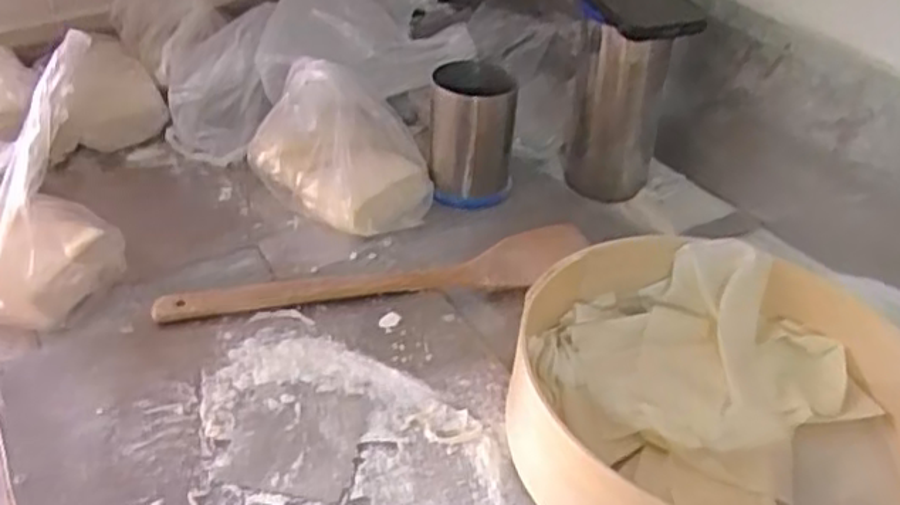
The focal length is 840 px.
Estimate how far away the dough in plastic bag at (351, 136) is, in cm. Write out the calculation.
Opposite edges: (267, 113), (432, 202)
Physical size: about 17.7 cm
Size in pixels = sqrt((432 - 267)^2 + (202 - 113)^2) = 187 px
Depth = focal length * physical size / size in pixels = 840 * 17.7 / 187 = 79.5 cm
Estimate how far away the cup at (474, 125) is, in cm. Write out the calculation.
Opposite edges: (474, 59), (469, 209)
Physical size: about 14.6 cm
Size in pixels = sqrt((474 - 469)^2 + (209 - 59)^2) = 150 px
Depth = focal length * physical size / size in pixels = 840 * 14.6 / 150 = 81.8 cm
